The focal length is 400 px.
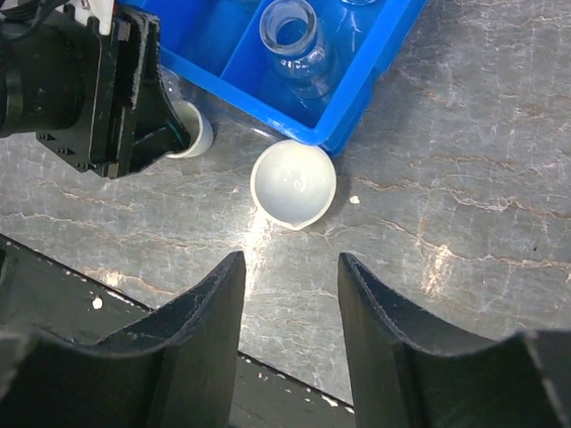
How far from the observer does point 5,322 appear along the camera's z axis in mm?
392

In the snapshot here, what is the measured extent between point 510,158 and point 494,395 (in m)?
0.279

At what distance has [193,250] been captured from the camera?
341 millimetres

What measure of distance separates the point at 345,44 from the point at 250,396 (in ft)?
0.956

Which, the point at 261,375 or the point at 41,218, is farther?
the point at 41,218

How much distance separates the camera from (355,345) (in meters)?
0.105

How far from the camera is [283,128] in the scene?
23.1 cm

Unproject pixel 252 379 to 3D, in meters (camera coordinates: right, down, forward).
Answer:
(-0.027, 0.135, 0.325)

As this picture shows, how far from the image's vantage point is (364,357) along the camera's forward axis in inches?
3.62

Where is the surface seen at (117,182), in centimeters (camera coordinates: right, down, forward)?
(-15.2, -2.9, 36.0)

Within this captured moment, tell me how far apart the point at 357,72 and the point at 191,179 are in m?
0.178

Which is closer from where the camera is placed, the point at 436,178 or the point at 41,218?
the point at 436,178

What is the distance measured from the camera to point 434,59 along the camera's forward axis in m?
0.288

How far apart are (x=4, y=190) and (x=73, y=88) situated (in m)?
0.257

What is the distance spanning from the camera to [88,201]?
36.9cm

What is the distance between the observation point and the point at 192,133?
1.061 ft

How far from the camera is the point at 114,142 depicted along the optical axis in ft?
0.763

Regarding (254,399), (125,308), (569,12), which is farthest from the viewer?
(125,308)

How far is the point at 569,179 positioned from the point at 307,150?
0.183 meters

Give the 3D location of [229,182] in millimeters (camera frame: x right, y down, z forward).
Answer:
(-46, -27, 332)

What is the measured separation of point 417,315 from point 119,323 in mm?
333

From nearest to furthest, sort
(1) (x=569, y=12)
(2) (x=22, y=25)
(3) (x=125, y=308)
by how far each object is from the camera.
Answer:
(2) (x=22, y=25) → (1) (x=569, y=12) → (3) (x=125, y=308)
